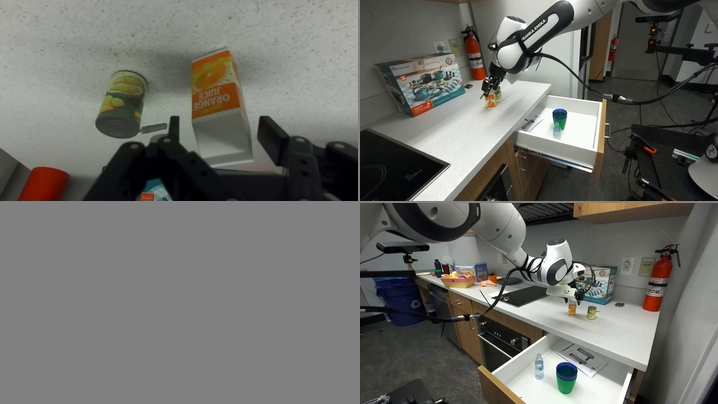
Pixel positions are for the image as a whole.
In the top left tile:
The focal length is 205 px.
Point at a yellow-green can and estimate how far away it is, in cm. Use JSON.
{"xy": [123, 103], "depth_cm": 19.7}
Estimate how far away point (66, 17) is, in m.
0.179
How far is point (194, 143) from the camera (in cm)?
35.6
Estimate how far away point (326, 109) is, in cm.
26.5
